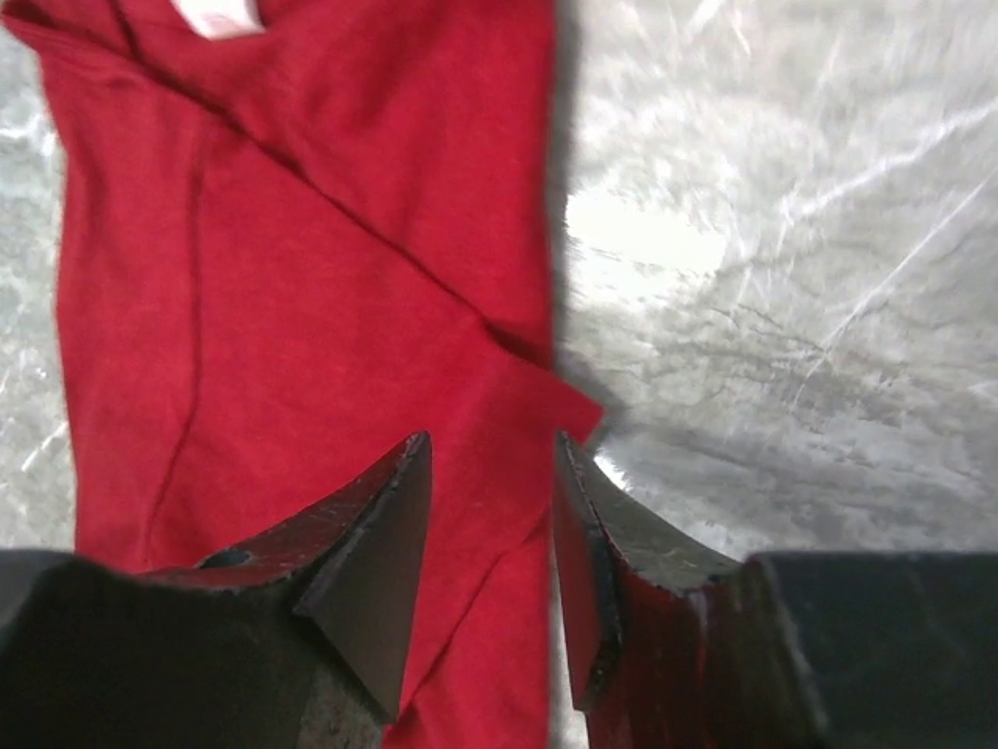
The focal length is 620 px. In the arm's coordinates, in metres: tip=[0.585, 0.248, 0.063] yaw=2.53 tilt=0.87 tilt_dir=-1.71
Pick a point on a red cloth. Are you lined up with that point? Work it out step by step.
Red cloth: at (303, 269)
Spot straight below the gripper: (543, 424)
Offset right in the image ≈ -0.090 m
Offset up in the image ≈ 0.044 m
Image right, in the arm's axes = (cos(yaw), sin(yaw)) = (cos(2.53), sin(2.53)) = (-0.819, 0.574)
Image up, in the arm's axes = (-sin(yaw), cos(yaw)) = (-0.574, -0.819)
Move = offset right × image right + offset up × image up = -0.090 × (-0.819, 0.574) + 0.044 × (-0.574, -0.819) = (0.048, -0.088) m
Goal = tip + move = (0.585, 0.248) + (0.048, -0.088) = (0.633, 0.160) m
Distance to move = √(0.048² + (-0.088)²) = 0.100 m
Lined up (within 0.02 m)? 0.100 ≥ 0.02, so no
